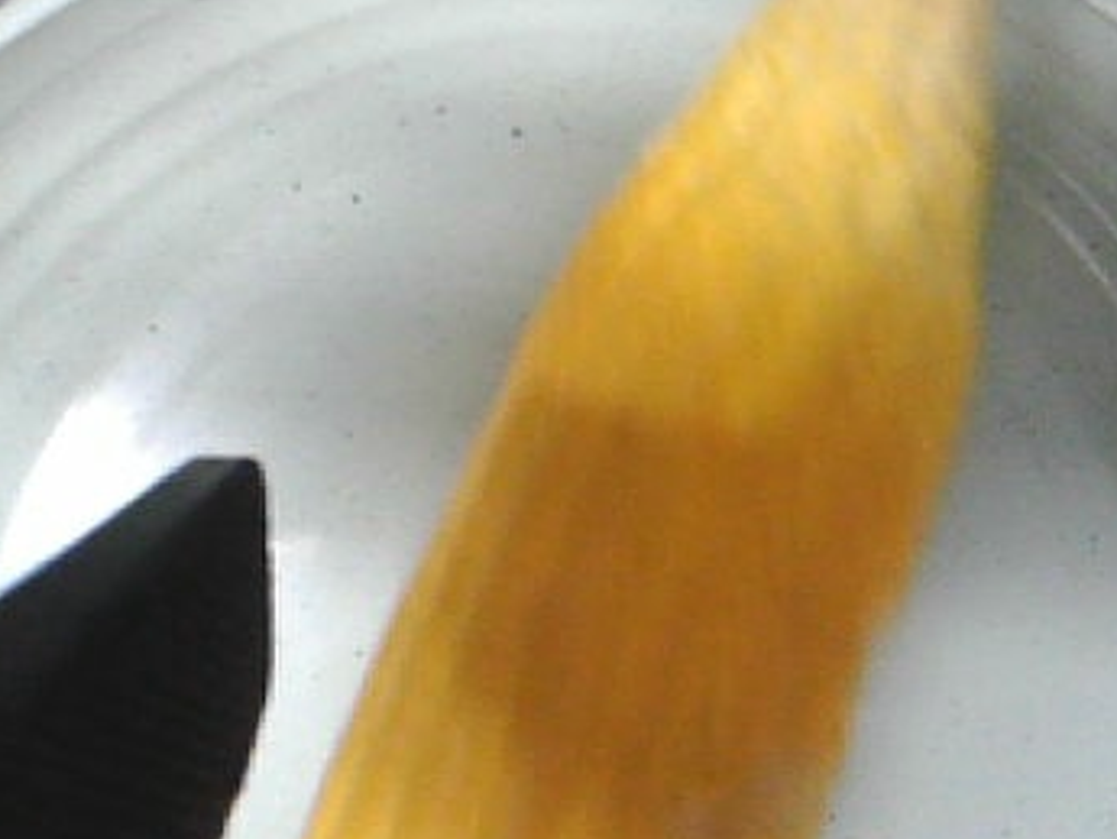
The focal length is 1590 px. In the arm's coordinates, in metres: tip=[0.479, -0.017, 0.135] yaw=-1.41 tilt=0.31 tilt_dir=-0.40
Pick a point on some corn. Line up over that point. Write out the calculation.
Corn: at (577, 788)
Spot straight below the gripper: (732, 487)
Gap right in the image ≈ -0.013 m
Gap up in the image ≈ -0.025 m
Image right, in the arm's axes = (cos(yaw), sin(yaw)) = (cos(-1.41), sin(-1.41)) = (0.160, -0.987)
Image up, in the arm's axes = (-sin(yaw), cos(yaw)) = (0.987, 0.160)
Move = gap right × image right + gap up × image up = -0.013 × (0.160, -0.987) + (-0.025) × (0.987, 0.160) = (-0.027, 0.009) m
Goal = tip + move = (0.479, -0.017) + (-0.027, 0.009) = (0.452, -0.008) m
Distance to move = √((-0.027)² + 0.009²) = 0.028 m
Lined up to begin with (within 0.02 m)? 0.028 ≥ 0.02, so no
